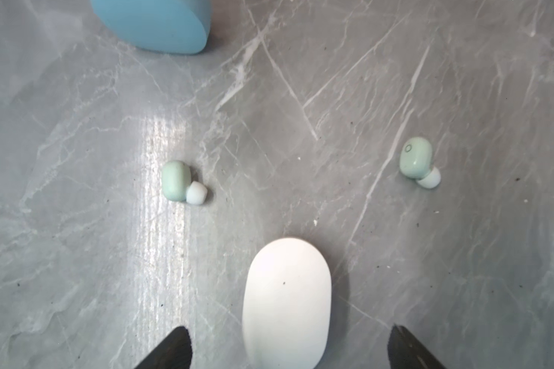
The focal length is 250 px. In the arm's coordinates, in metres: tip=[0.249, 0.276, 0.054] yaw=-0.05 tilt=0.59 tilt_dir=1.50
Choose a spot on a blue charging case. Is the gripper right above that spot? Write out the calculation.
Blue charging case: pixel (156, 12)
Where the gripper would land: (286, 318)
Error right in the picture: about -0.064 m
Error up in the picture: about 0.140 m
Picture right, in the arm's axes = (cos(yaw), sin(yaw)) = (cos(-0.05), sin(-0.05)) = (0.999, -0.050)
Picture up, in the arm's axes = (-sin(yaw), cos(yaw)) = (0.050, 0.999)
Move = error right * picture right + error up * picture up = -0.064 * (0.999, -0.050) + 0.140 * (0.050, 0.999) = (-0.057, 0.143) m
Target = tip + move = (0.249, 0.276) + (-0.057, 0.143) = (0.192, 0.419) m
Distance to move = sqrt((-0.057)^2 + 0.143^2) = 0.154 m
Lined up (within 0.02 m)? 0.154 >= 0.02, so no
